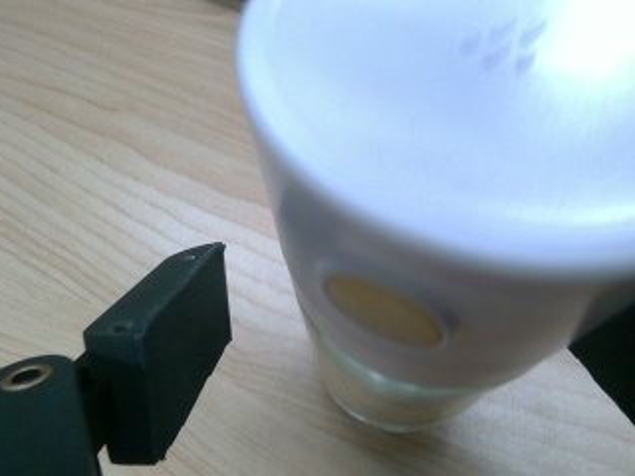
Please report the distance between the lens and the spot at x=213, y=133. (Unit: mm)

216

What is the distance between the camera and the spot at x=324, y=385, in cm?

15.2

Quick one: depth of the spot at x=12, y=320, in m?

0.175

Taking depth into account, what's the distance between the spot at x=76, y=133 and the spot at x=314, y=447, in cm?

18.5

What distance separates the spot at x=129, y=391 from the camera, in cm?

6.8

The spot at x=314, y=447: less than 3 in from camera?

No.

